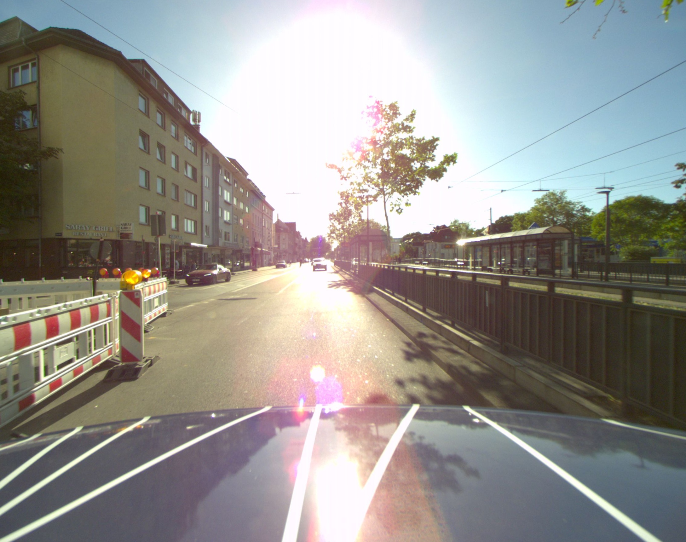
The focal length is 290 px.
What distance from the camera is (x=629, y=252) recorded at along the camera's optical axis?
3576 centimetres

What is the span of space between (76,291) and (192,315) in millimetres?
3312

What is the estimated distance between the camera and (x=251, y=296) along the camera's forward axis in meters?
13.2

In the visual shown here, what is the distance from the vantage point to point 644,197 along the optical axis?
41.5 meters

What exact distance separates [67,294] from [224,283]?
13485 mm

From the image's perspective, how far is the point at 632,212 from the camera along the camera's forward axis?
146 feet

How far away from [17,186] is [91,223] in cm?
466

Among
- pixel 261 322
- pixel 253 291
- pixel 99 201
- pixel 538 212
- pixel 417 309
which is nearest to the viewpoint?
pixel 417 309

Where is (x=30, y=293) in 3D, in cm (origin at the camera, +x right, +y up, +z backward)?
(-862, -62, -721)

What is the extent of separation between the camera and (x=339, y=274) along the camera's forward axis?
28139 mm

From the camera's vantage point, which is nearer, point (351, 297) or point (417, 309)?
point (417, 309)

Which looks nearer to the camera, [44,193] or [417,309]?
[417,309]

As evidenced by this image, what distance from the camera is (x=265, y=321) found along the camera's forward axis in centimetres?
771

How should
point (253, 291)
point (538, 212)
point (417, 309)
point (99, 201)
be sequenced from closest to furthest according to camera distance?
point (417, 309)
point (253, 291)
point (99, 201)
point (538, 212)

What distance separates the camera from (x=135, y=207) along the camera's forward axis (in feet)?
61.4

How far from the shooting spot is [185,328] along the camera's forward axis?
695 centimetres

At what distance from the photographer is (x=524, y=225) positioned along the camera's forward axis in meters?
73.6

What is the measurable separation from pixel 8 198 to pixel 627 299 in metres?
29.3

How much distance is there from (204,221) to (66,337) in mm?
29834

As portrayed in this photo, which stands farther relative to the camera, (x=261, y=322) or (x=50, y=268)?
(x=50, y=268)

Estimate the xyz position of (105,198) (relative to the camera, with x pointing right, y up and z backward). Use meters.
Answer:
(-14.78, 4.49, -16.43)

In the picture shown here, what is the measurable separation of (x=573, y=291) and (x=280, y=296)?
13609mm

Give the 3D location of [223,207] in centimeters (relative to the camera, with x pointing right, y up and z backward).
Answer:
(-1561, 824, -3577)
